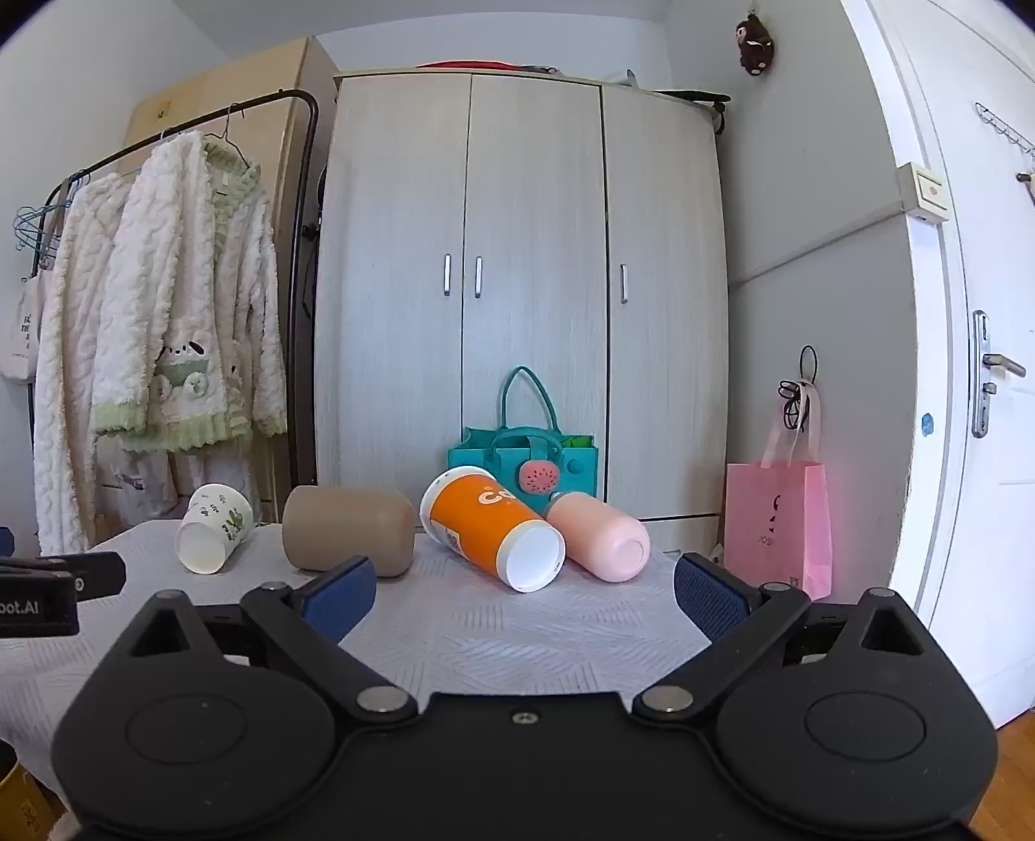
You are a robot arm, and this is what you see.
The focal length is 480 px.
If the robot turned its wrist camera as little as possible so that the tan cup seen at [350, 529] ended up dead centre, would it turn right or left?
left
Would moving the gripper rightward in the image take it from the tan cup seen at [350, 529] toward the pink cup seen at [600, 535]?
yes
